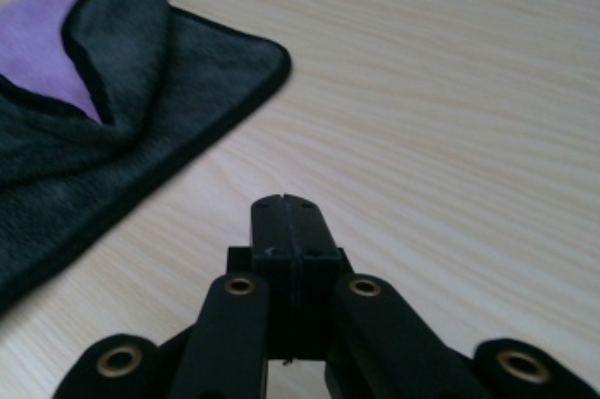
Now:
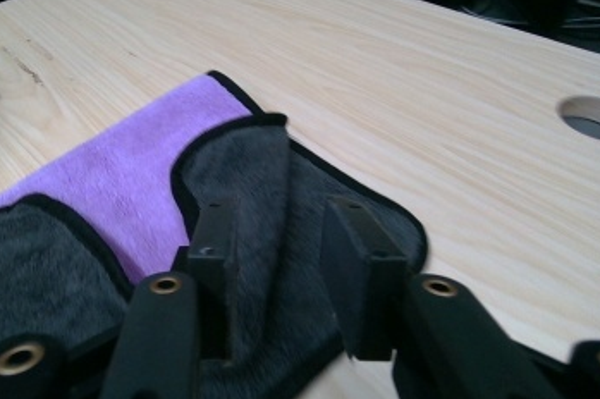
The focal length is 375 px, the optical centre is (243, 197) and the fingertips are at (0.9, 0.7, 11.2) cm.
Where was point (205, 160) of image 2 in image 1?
[90, 14]
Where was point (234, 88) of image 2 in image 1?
out of view
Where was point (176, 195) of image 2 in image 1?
[67, 49]
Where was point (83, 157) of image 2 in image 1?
out of view
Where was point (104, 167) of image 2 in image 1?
out of view
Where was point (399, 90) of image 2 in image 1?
out of view
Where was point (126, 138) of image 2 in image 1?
[17, 15]
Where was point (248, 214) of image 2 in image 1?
[130, 47]
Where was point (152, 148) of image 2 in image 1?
[44, 22]
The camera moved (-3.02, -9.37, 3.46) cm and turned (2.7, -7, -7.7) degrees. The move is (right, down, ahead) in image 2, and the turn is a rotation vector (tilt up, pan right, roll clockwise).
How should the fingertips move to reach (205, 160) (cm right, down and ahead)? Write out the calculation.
Same point in image 1: (90, 14)
Lens distortion: small
Corrected for the turn = (90, 14) rotated by (-2.7, 7, 7.7) degrees = (167, 27)
Disparity in y = 27 − 160 = -133 px
Pixels from centre = 27 − 197 = -170 px
Depth = (focal length × move down − pixels from centre × move ahead) ÷ disparity = (375 × (-9.37) − (-170) × 3.46) ÷ (-133) = (-3513.75 − (-588.2)) ÷ (-133) = -2925.55 ÷ (-133) = 22.0 cm
Right of the camera = (x − centre x) × depth ÷ focal length = (205 − 243) × 22.0 ÷ 375 = -2.2 cm
Down from the camera = (y − centre y) × depth ÷ focal length = (160 − 197) × 22.0 ÷ 375 = -2.2 cm
From the fingertips = (right, down, depth) − fingertips = (-2.2, -2.2, 22.0) − (0.9, 0.7, 11.2) = (-3.1, -2.9, 10.8) cm
Between the fingers? no
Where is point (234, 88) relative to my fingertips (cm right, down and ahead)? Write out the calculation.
Same point in image 1: out of view, so can't triangulate
Estimated depth ≈ 27.0 cm
Right of the camera = (x − centre x) × depth ÷ focal length = (234 − 243) × 27.0 ÷ 375 = -0.6 cm
Down from the camera = (y − centre y) × depth ÷ focal length = (88 − 197) × 27.0 ÷ 375 = -7.8 cm
From the fingertips = (right, down, depth) − fingertips = (-0.6, -7.8, 27.0) − (0.9, 0.7, 11.2) = (-1.5, -8.5, 15.8) cm
Between the fingers? no
